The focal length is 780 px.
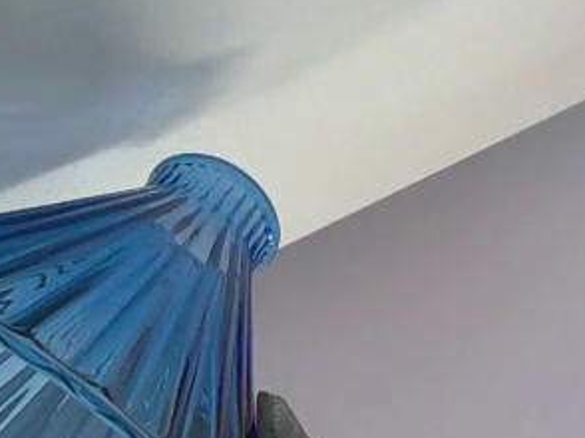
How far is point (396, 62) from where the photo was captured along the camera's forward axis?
0.758 feet

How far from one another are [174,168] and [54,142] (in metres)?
0.027

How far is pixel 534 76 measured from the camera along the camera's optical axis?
333 mm

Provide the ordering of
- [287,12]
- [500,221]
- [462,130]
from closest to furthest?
[287,12] → [462,130] → [500,221]

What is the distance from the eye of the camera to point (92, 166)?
0.606ft

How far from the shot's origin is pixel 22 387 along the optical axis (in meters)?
0.145

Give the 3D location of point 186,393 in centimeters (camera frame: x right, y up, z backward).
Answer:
(-1.5, -2.5, -10.7)

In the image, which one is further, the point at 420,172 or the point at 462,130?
the point at 420,172

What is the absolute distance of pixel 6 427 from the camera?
0.143 metres

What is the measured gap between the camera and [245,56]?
0.177 meters

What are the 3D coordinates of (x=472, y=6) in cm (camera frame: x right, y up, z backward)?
(4.9, 5.7, -22.3)

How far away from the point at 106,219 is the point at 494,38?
16.8 centimetres

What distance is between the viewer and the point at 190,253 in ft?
0.455

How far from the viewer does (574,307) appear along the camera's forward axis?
48.5cm

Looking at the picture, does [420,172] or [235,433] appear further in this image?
[420,172]

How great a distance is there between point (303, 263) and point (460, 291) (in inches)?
3.83

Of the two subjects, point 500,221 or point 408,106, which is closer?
point 408,106

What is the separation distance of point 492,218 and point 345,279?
0.343 ft

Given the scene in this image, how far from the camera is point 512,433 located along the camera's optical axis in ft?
1.477

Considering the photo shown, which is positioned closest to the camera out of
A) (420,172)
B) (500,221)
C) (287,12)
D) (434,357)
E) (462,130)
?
(287,12)

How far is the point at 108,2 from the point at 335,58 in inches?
3.33

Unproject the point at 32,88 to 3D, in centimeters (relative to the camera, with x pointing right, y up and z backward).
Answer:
(-4.7, 2.3, -14.2)

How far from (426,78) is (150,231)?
147 mm
